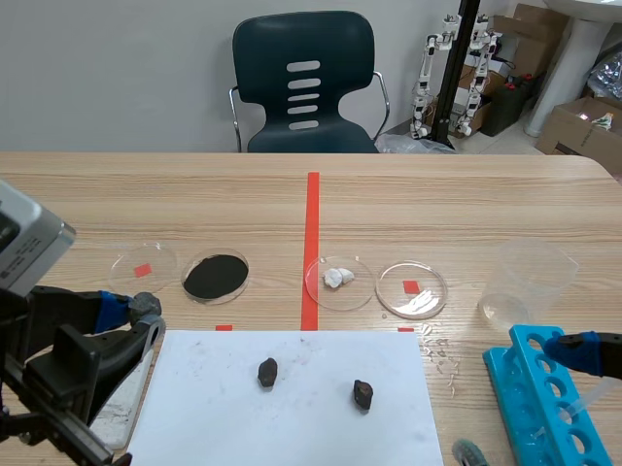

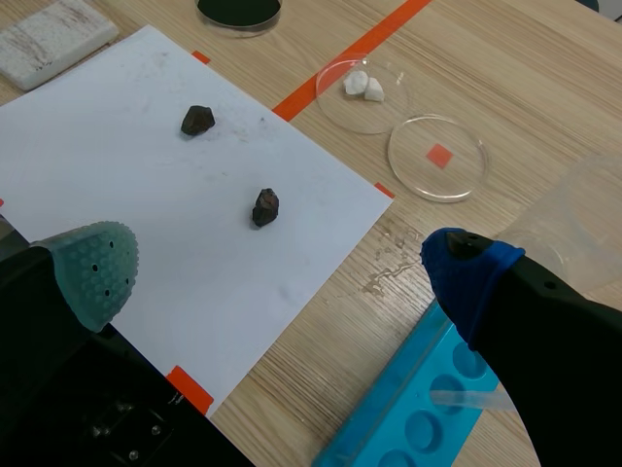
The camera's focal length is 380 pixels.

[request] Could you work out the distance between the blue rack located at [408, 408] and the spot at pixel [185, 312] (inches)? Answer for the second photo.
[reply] 6.4 inches
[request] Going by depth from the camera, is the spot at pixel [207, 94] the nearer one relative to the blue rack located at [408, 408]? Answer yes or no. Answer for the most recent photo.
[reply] no
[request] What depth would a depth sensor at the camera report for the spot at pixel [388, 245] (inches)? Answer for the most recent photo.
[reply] 12.2 inches
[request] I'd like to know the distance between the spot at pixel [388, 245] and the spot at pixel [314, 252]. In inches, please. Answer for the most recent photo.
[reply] 2.4 inches
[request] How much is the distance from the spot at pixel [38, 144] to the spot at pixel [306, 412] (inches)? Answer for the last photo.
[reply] 11.9 inches
